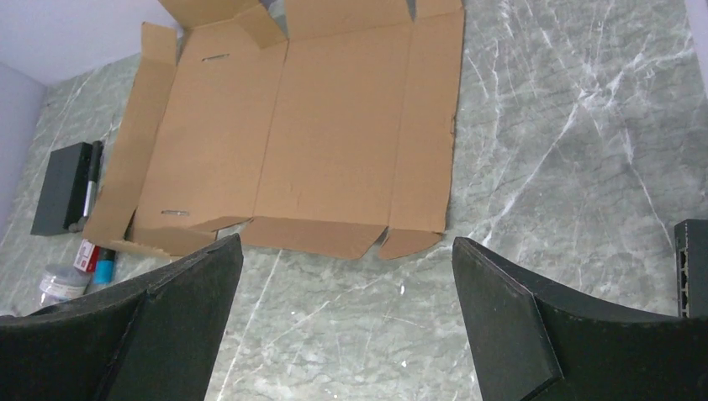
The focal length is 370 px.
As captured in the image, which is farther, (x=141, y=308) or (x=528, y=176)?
(x=528, y=176)

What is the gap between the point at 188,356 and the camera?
0.339ft

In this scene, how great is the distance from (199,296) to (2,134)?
96.8 centimetres

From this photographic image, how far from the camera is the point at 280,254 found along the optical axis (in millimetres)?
433

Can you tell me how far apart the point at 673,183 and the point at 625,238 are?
58 mm

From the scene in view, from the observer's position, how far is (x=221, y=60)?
57.7cm

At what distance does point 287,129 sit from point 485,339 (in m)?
0.413

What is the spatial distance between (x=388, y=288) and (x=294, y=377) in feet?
0.457

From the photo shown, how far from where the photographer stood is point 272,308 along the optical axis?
0.419 m

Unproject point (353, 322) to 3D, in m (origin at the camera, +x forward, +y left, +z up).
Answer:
(0.373, 0.000, -0.124)

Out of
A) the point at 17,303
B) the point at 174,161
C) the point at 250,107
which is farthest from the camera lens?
the point at 17,303

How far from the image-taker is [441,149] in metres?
0.379

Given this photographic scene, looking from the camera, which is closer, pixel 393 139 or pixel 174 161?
pixel 393 139

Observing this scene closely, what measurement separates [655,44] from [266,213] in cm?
43.3

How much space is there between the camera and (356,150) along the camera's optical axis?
42.3cm

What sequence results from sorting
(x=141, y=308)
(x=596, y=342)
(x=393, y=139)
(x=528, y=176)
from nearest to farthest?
(x=596, y=342), (x=141, y=308), (x=528, y=176), (x=393, y=139)

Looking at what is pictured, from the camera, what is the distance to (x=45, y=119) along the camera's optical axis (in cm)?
79.0

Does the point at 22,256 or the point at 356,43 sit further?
the point at 22,256

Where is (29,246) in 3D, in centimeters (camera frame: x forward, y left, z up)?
(68.6, 60.5, -8.6)

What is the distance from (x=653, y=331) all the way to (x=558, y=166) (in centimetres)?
31.9

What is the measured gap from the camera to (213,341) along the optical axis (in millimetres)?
121

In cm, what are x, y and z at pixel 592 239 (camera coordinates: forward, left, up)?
(30.0, -20.0, -3.2)

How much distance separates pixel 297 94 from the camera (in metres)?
0.487
